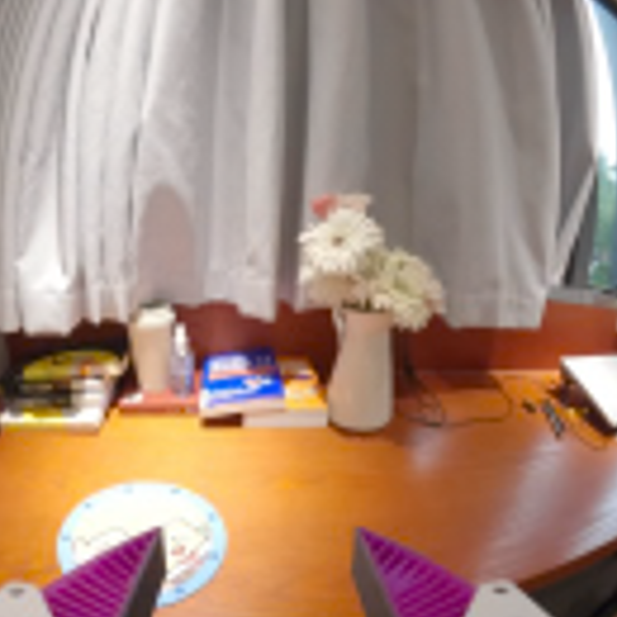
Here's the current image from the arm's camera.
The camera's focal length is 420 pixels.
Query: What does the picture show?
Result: A gripper with purple-lined jaws faces a wooden desk with a vase of flowers, books and a round mat in front of a pale curtain.
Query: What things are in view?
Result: A curtain, a vase of flowers, books, a small clear bottle, a pale container, a round mat, cables, a desk and gripper jaws.
Query: I need to know: is the spot at pixel (581, 225) over 200 cm from the camera? (yes/no)
Result: no
Query: Is the wooden desk @ (291, 510) more distant from the camera than 100 cm? (yes/no)
Result: no
Query: Check which of the spot at pixel (149, 163) and the spot at pixel (458, 358) is farther from the camera. Use a full sentence.
Result: Between the spot at pixel (149, 163) and the spot at pixel (458, 358), the one lying at greater depth is the spot at pixel (458, 358).
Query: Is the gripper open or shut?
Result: Open
Query: The wooden desk @ (291, 510) from the spot at pixel (581, 225), distance? In centimetres, please. Use a full sentence.
Result: The real-world distance between the wooden desk @ (291, 510) and the spot at pixel (581, 225) is approximately 102.5 cm.
